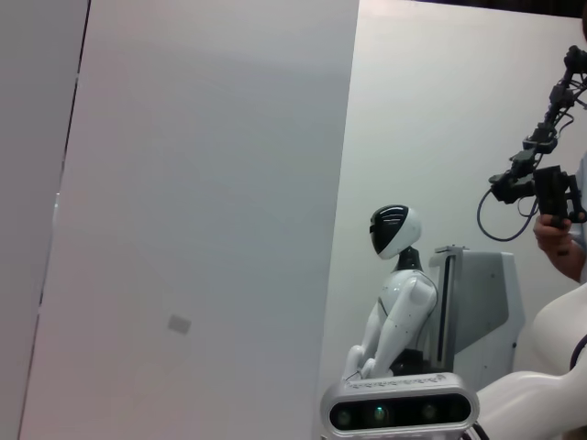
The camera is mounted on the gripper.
- What is the distance between the camera and the point at <466, 64>? (Unit: m)
- The distance between the camera and the point at <466, 64> comes out to 2.80 m.
- What's the distance to the point at <73, 285> from the camera position? (Unit: m)
- The point at <73, 285> sits 0.78 m from the camera.
- Work out how far the point at <466, 64> is from the point at <73, 285>. (Unit: m)
- The real-world distance between the point at <466, 64> and the point at <73, 285> is approximately 2.50 m.
- What depth does the camera see the point at <425, 326> at? (Unit: m)
- Looking through the camera, the point at <425, 326> is about 1.99 m away.
- What depth does the camera see the point at <166, 302> at? (Unit: m)
- The point at <166, 302> is at a depth of 0.78 m.
- What's the distance between the point at <385, 159> and the point at <166, 302>? (Unit: m)
- The 3D distance between the point at <385, 159> and the point at <166, 302> comes to 2.06 m.
